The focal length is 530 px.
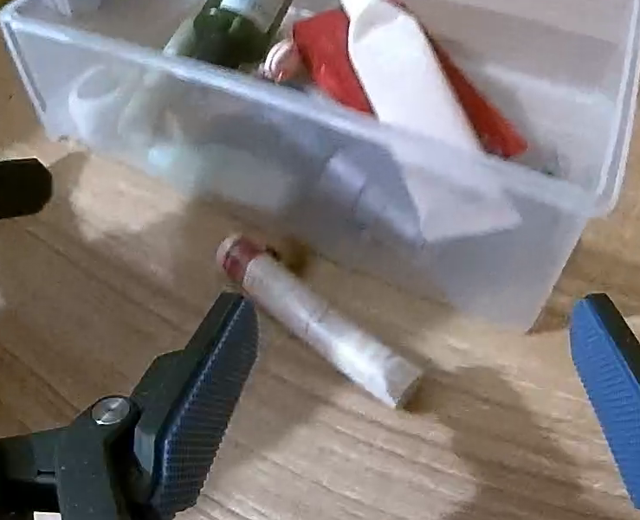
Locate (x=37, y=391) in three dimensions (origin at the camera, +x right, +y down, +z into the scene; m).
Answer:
(-0.105, 0.051, 0.174)

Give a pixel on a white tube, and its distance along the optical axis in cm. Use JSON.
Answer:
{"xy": [412, 71], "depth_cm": 19.5}

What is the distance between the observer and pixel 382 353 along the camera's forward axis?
0.161m

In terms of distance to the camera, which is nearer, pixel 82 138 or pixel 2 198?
pixel 2 198

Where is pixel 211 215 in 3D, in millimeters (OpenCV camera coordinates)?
(-45, -17, 217)

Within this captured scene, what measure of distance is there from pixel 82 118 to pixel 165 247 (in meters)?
0.079

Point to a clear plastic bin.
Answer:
[620,80]

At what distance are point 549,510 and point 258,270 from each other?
0.120 meters

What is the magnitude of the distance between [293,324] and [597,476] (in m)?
0.107

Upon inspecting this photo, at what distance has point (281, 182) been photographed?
0.571ft

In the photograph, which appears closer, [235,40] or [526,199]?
[526,199]

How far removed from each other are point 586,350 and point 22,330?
0.196m

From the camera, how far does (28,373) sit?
7.03 inches

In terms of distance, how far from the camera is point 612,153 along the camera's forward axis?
116mm

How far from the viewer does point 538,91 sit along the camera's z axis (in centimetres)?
24.5

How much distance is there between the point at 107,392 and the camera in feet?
0.568

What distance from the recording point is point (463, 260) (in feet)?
0.507

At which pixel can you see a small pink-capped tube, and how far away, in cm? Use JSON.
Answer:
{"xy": [317, 317], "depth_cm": 17.1}

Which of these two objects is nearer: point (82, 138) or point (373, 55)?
point (373, 55)

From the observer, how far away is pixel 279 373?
0.568ft
